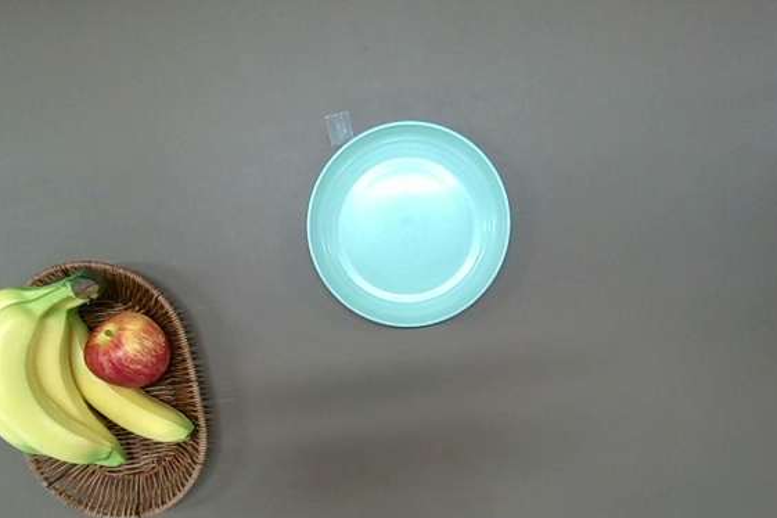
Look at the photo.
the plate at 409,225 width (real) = 19.9 cm
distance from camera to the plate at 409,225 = 54.4 cm
